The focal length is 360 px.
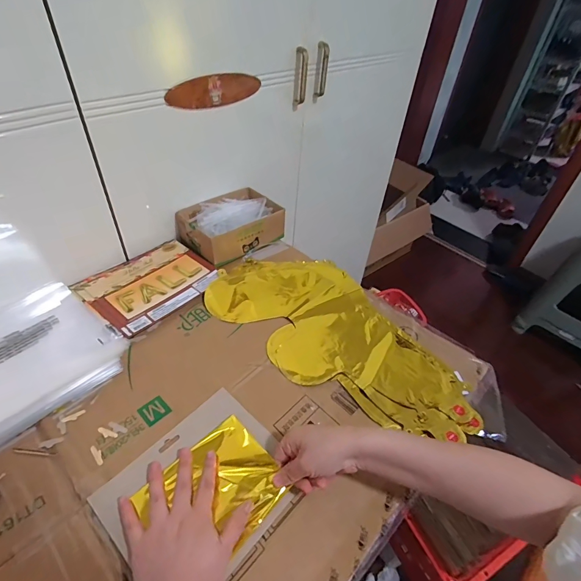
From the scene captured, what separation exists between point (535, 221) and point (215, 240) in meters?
2.22

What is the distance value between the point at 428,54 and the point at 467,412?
2303 mm

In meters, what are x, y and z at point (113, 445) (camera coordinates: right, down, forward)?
(-0.218, 0.190, 0.438)

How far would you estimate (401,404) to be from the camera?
50.5cm

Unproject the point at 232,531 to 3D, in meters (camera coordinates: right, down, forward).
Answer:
(-0.061, 0.251, 0.371)

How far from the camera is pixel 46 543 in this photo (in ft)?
1.19

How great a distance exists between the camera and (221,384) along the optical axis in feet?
1.67

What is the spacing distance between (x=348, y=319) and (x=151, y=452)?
0.35 m

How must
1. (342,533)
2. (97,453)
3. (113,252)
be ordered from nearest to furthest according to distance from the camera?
1. (342,533)
2. (97,453)
3. (113,252)

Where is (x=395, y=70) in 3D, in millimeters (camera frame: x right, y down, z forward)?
(318, -668, 1084)

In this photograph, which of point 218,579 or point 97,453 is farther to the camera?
point 97,453

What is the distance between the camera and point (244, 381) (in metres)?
0.52

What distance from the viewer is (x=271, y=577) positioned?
35.9 centimetres

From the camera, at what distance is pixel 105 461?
0.42 m

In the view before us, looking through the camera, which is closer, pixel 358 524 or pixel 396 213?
pixel 358 524

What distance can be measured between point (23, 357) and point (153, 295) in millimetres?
201

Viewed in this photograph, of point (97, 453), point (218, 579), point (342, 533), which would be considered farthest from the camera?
point (97, 453)

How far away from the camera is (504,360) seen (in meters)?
1.81

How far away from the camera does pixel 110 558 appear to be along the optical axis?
1.179 feet

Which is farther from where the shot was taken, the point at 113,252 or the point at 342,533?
the point at 113,252

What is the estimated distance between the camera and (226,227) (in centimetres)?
72.5

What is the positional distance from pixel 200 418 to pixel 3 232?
1.331 ft

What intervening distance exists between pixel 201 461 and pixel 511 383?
6.120 feet
